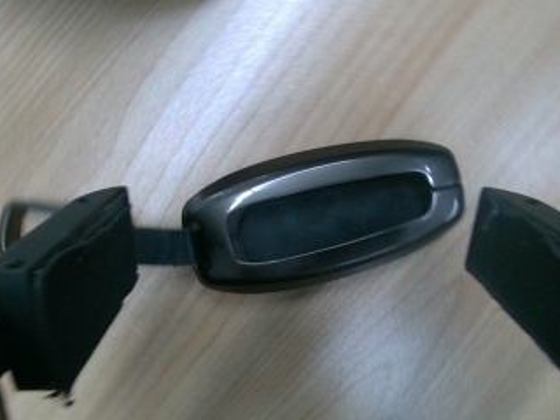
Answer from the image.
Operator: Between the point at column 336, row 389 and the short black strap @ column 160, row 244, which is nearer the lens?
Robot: short black strap @ column 160, row 244
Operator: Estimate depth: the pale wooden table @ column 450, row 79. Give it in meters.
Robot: 0.136
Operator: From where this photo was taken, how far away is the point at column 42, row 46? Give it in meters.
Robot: 0.130
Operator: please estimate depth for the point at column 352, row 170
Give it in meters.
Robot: 0.119
